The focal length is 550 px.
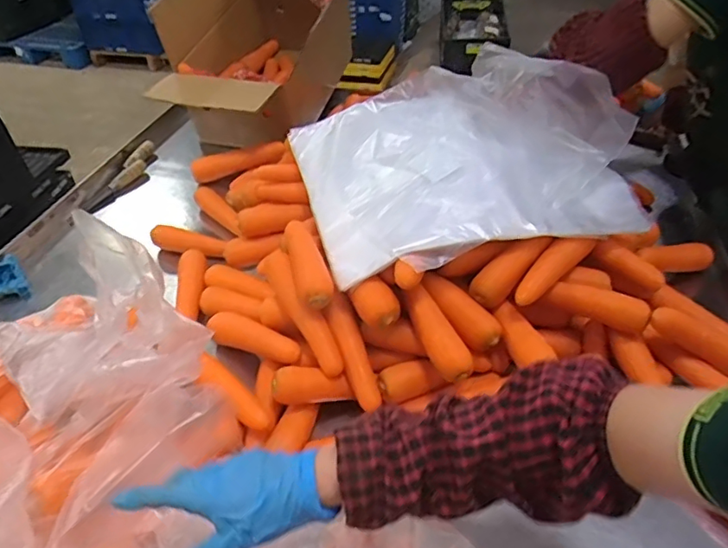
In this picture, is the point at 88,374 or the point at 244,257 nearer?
the point at 88,374

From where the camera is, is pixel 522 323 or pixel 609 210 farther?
pixel 609 210

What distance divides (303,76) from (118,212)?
53.0 centimetres

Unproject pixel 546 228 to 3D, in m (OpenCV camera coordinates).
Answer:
(0.226, -0.057, 0.681)

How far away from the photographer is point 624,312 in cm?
65.9

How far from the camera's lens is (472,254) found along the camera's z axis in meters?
0.681

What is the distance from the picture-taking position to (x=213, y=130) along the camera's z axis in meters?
1.188

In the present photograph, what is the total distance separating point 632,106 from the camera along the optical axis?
3.562ft

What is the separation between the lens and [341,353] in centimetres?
65.7

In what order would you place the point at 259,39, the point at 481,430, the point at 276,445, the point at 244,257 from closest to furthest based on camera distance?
the point at 481,430 < the point at 276,445 < the point at 244,257 < the point at 259,39

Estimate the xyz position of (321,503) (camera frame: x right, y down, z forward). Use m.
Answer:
(-0.033, 0.178, 0.421)

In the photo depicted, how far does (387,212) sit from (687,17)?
1.459ft

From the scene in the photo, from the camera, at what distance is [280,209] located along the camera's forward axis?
0.847 meters

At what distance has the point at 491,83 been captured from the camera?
78.1 cm

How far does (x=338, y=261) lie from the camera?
68.5cm

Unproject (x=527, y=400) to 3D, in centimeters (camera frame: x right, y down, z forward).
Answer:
(12.3, 9.5, 40.7)

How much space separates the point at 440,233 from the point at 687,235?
618 mm

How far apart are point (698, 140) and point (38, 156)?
6.820ft

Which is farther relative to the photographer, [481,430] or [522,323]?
[522,323]

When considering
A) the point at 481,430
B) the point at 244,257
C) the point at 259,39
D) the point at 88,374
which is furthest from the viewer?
the point at 259,39

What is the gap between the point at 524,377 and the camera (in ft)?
1.380

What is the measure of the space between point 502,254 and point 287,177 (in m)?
0.373

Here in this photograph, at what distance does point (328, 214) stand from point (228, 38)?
862 mm
